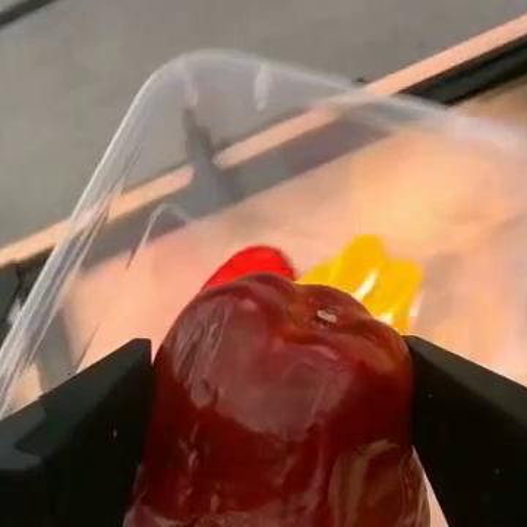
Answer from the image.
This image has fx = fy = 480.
> Is your hand currently to the right of the container at (207, 133)? (yes/no)
yes
> With this view, which vertical direction should the gripper go to avoid bumping into the container at (207, 133)?
down
> Which way does the dark red fruit at (278, 382) need to move relative to the camera to reach the container at (207, 133), farther or closer?
farther
> Which way does the container at (207, 133) have to go in the picture to reach the dark red fruit at (278, 382)? Up or down?
down
